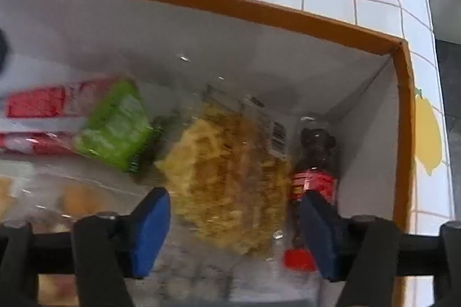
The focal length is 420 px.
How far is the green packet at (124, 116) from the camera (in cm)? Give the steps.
Actual size ≈ 4.9 cm
Endpoints: (102, 162), (138, 90)
Apparent size = √((138 - 102)² + (162 - 90)²) = 80 px
Distance from the camera = focal length × actual size / apparent size = 420 × 4.9 / 80 = 25.7 cm
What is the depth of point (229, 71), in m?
0.256
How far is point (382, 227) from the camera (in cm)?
9.1
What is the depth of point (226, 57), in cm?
24.3
